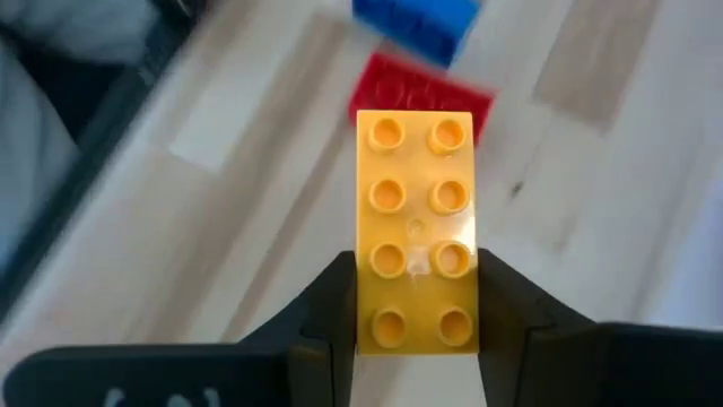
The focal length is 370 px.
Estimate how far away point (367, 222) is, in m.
0.098
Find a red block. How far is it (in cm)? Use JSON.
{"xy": [398, 86], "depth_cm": 17.5}
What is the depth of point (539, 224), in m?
0.183
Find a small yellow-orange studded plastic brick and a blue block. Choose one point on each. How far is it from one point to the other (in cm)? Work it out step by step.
Small yellow-orange studded plastic brick: at (418, 318), depth ~ 9.3 cm
Blue block: at (427, 24), depth ~ 17.6 cm
Offset across the image ~ 11.6 cm
Depth offset = 17.6 - 9.3 = 8.3 cm
Straight-line distance = sqrt(offset across the image**2 + depth offset**2) = sqrt(11.6**2 + 8.3**2) = 14.3 cm
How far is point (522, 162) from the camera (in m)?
0.189
